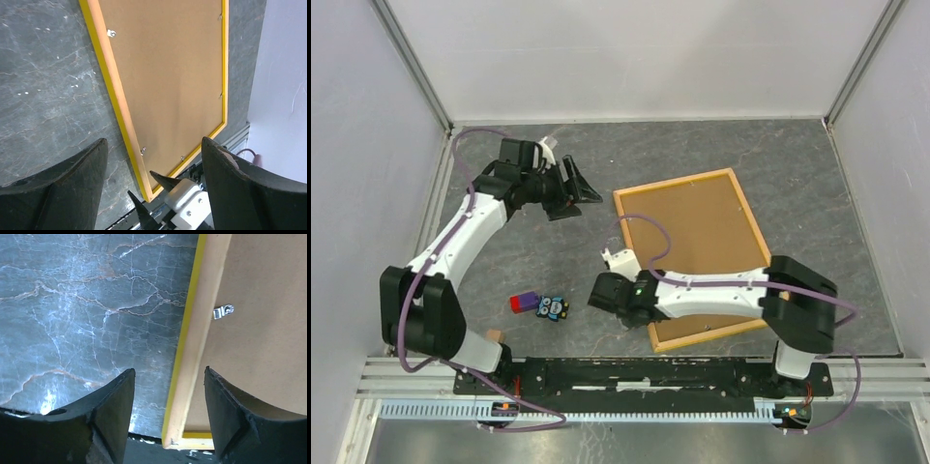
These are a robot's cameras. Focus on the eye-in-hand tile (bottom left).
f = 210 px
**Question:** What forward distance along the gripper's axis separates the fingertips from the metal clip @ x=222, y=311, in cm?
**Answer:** 4.0 cm

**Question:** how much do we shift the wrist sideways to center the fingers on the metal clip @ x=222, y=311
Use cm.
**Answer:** right: 4.0 cm

